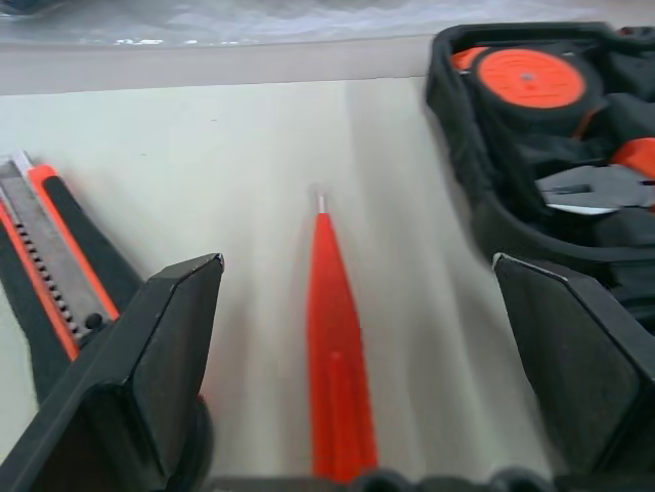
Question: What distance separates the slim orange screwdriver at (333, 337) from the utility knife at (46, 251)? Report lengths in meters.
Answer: 0.096 meters.

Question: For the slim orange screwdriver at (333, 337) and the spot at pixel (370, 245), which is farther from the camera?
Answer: The spot at pixel (370, 245).

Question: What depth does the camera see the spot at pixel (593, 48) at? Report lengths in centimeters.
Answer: 17.5 centimeters.

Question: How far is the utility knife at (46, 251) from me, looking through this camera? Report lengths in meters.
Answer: 0.129 meters.

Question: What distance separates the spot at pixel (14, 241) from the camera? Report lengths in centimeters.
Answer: 13.1 centimeters.

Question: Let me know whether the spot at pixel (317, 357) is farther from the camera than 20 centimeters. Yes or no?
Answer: No.

